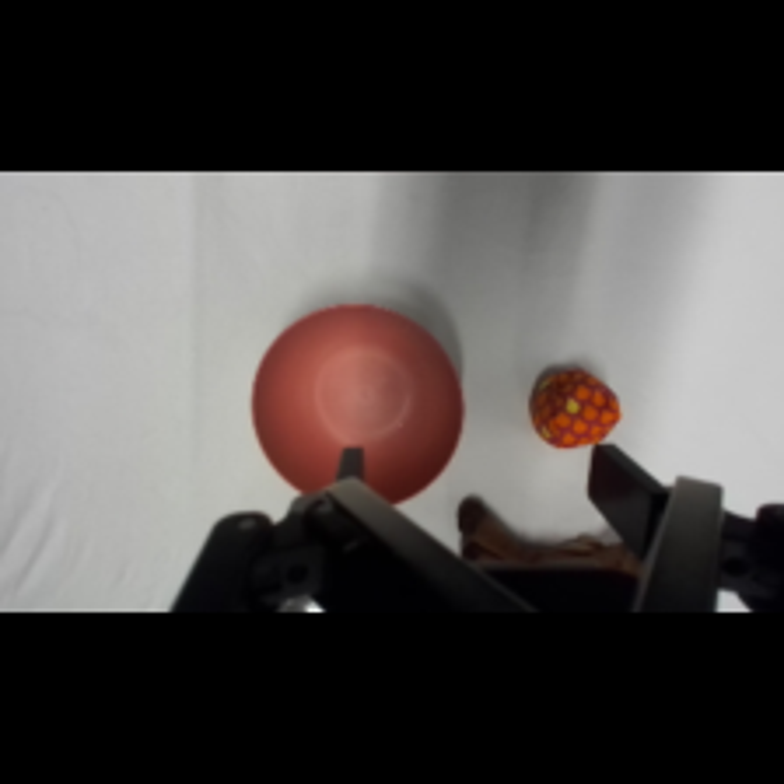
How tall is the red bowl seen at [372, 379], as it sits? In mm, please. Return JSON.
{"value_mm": 52}

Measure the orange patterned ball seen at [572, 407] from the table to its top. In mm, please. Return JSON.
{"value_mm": 58}

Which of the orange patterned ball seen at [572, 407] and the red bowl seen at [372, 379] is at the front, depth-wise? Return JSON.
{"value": "orange patterned ball"}

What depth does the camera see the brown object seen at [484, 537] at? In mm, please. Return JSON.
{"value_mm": 396}

